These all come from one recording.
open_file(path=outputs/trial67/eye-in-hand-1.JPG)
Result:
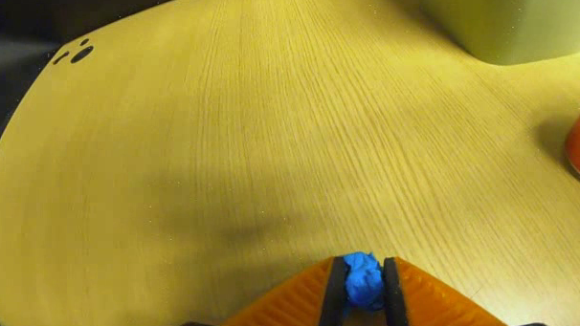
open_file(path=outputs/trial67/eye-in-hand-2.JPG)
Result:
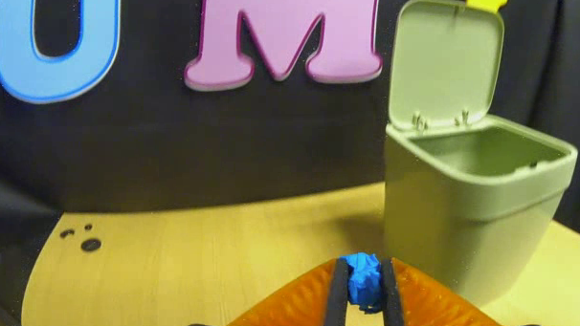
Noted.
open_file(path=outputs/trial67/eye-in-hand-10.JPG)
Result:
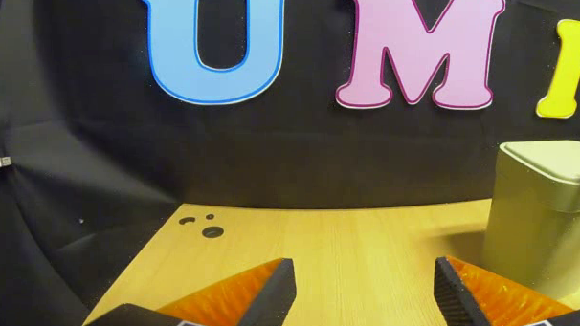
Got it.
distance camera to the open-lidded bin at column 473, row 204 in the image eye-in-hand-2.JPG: 9.1 inches.
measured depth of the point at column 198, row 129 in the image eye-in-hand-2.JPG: 20.8 inches.
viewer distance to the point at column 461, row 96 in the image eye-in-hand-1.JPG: 8.7 inches.
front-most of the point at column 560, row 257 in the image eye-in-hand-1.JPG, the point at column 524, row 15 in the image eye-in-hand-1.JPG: The point at column 560, row 257 in the image eye-in-hand-1.JPG.
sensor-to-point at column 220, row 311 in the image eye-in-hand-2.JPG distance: 16.8 inches.
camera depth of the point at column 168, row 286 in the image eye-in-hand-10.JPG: 20.5 inches.
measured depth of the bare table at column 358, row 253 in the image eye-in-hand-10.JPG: 24.0 inches.
